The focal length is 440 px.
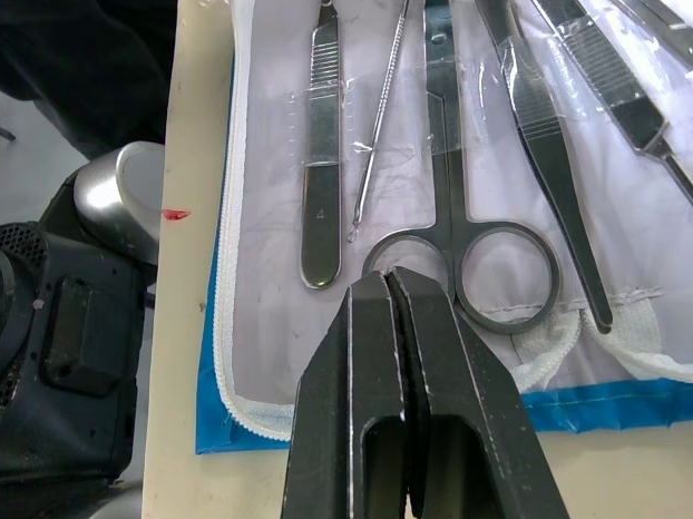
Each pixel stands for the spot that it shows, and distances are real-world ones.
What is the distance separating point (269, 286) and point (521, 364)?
0.062m

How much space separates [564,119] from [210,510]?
13.0 centimetres

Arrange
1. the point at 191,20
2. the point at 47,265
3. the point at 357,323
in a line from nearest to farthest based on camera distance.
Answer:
1. the point at 357,323
2. the point at 191,20
3. the point at 47,265

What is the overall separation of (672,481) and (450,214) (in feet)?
0.229

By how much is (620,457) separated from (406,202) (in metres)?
0.072

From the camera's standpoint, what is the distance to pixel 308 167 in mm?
123

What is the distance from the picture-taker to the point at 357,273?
111 mm

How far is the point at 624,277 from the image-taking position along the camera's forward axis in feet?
0.322

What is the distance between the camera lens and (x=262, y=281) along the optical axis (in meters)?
0.111

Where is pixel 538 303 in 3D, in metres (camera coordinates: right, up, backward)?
(0.045, -0.010, -0.102)

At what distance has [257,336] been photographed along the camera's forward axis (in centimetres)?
10.4

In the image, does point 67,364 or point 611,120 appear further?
point 67,364

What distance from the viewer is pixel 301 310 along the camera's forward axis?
107 millimetres

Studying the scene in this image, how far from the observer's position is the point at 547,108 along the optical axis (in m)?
0.120

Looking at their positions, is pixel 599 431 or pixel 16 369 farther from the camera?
pixel 16 369

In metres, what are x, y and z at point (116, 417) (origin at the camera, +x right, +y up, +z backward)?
(-0.125, -0.085, -0.235)

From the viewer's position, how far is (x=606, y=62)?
12.1 centimetres

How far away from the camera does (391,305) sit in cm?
8.8

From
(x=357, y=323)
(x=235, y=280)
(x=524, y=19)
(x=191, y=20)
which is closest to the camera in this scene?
(x=357, y=323)

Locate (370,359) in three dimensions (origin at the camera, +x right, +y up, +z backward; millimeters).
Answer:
(4, -15, -65)

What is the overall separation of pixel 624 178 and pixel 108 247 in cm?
30.3

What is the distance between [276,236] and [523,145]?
0.071 m

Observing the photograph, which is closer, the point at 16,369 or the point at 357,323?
the point at 357,323
